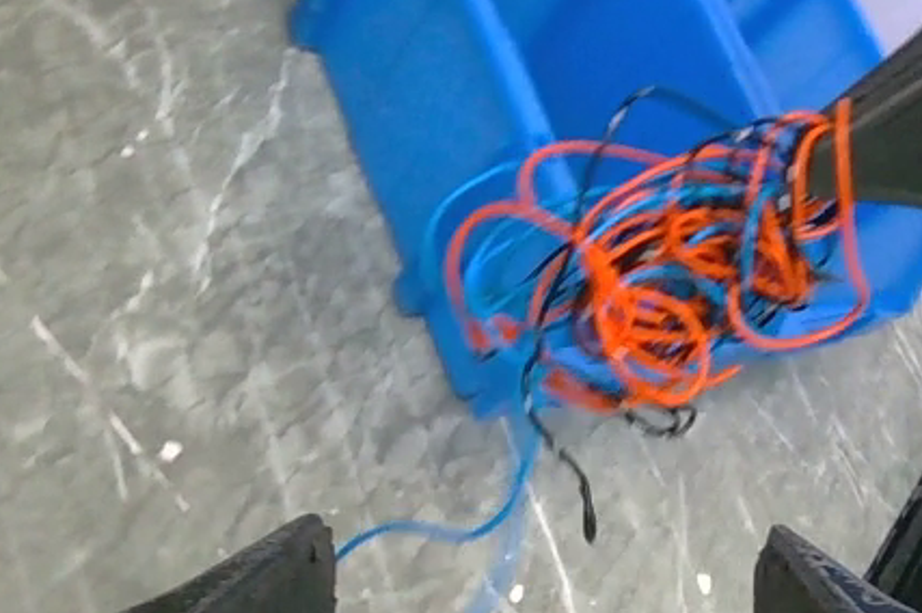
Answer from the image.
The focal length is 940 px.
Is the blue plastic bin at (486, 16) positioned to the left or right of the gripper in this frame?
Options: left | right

left

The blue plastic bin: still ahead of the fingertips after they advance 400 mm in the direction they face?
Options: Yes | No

No

